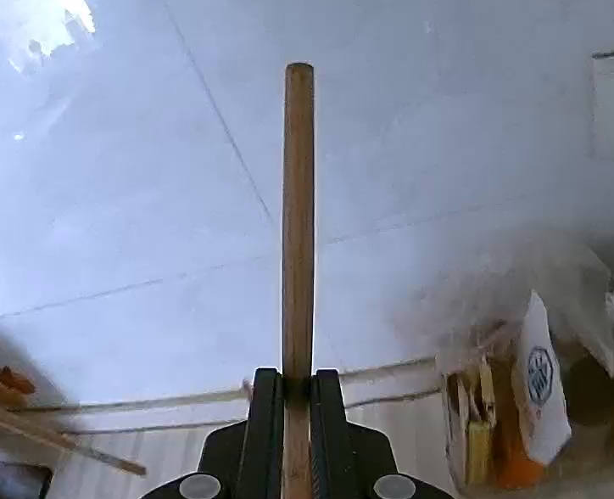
point (359,266) camera distance (centimeters): 45
camera proximity the white packet near (539,378) vs point (272,260): white packet near (539,378)
point (100,180) or point (343,40) in front: point (343,40)
camera depth of point (131,417) (centimeters): 64
viewer distance to point (17,99) (centimeters): 34
point (48,300) z distance from camera (centimeters): 50
